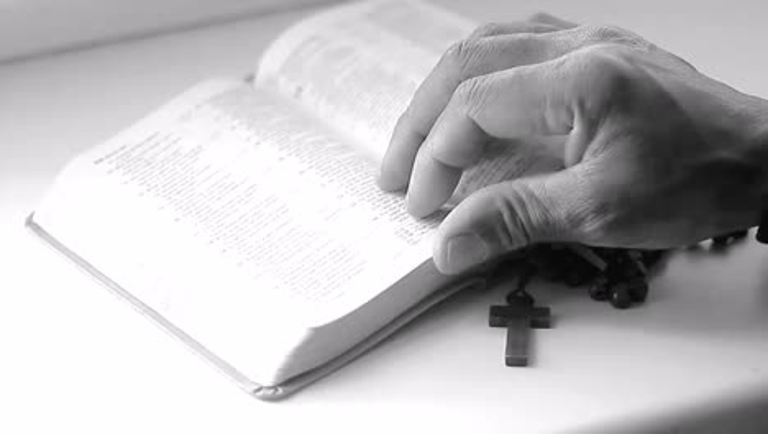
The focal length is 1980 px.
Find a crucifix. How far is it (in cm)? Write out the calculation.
Location: (519, 327)
Opposite edges: (511, 365), (522, 303)
Apparent span = √((522 − 511)² + (365 − 303)²) = 63 px
Real span ≈ 2.4 cm
Depth = focal length × real span / apparent span = 1980 × 2.4 / 63 = 75.4 cm
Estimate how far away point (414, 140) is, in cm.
79.4
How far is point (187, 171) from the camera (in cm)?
82.5
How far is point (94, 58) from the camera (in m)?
0.988
